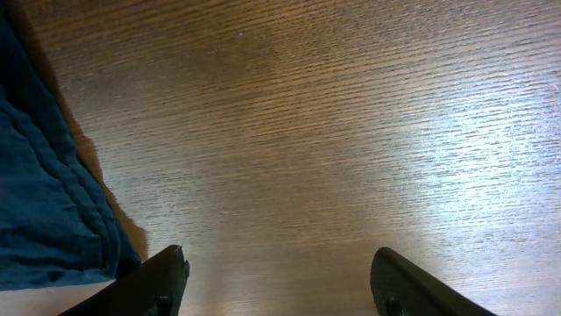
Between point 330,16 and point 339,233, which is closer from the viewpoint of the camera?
point 330,16

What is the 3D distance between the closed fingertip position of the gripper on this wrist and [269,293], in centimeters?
14.8

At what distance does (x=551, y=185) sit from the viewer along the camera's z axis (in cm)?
15.7

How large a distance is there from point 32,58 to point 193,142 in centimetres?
9.2

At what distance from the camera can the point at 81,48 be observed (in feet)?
0.468

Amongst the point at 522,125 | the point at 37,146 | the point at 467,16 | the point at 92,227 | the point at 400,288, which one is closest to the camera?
the point at 400,288

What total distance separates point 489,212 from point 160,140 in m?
0.200

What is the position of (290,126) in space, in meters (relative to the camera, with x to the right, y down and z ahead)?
(0.007, -0.016, 0.153)

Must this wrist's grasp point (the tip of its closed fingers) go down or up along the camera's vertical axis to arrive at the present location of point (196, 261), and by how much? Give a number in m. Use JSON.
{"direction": "down", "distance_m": 0.043}

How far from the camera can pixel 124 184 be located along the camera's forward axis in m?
0.183

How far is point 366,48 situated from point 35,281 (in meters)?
0.303

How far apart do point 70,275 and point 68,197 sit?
0.079 metres

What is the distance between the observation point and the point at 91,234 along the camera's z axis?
0.666ft

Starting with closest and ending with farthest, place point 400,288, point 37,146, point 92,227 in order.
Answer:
point 400,288 < point 37,146 < point 92,227

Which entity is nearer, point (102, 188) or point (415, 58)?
point (415, 58)

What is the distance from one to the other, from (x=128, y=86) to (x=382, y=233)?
0.175 m

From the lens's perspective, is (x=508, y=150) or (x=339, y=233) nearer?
(x=508, y=150)

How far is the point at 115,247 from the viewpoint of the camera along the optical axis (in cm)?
20.6

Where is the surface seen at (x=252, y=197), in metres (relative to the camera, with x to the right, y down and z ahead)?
(-0.016, 0.026, 0.179)

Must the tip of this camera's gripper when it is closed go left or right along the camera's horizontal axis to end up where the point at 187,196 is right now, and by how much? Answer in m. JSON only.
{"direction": "left", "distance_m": 0.058}

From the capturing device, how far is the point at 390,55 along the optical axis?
0.132 meters

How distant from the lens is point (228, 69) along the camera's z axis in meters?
0.141

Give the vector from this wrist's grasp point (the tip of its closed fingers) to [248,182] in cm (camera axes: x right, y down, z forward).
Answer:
(-1.8, -2.0, 7.8)

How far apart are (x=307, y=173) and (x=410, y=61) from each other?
7.9 cm

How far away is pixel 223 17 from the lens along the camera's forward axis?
13.0cm

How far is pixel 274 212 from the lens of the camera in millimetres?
183

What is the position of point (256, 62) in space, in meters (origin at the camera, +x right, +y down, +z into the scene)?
(-0.011, -0.046, 0.139)
